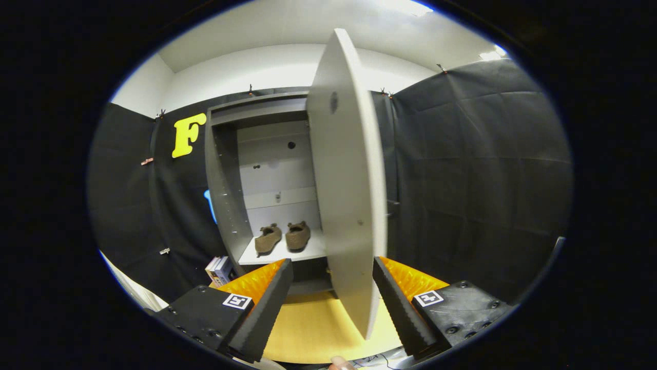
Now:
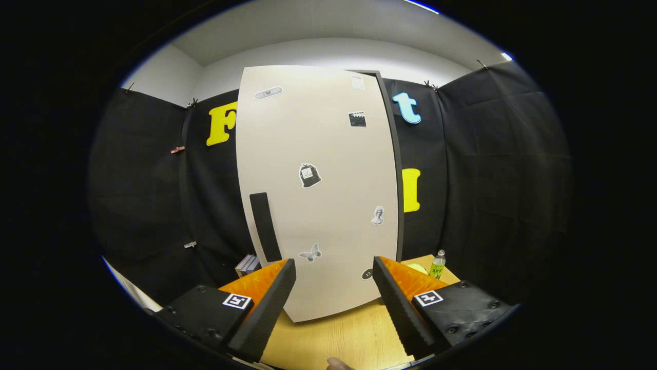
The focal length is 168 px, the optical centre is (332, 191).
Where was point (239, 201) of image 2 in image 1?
[207, 209]
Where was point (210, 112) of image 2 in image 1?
[175, 124]
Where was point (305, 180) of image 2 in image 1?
moved
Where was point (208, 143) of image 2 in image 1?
[174, 155]
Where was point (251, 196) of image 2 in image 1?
moved
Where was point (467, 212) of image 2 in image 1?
[417, 212]
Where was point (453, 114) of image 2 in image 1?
[405, 120]
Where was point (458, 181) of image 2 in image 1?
[407, 183]
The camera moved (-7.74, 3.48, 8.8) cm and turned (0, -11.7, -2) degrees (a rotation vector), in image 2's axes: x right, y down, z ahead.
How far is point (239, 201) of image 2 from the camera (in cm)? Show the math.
In image 1: (207, 209)
Lens distortion: too large to triangulate
Depth ≈ 75.8 cm
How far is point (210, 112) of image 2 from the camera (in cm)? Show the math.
In image 1: (175, 124)
Lens distortion: too large to triangulate
Depth ≈ 67.8 cm
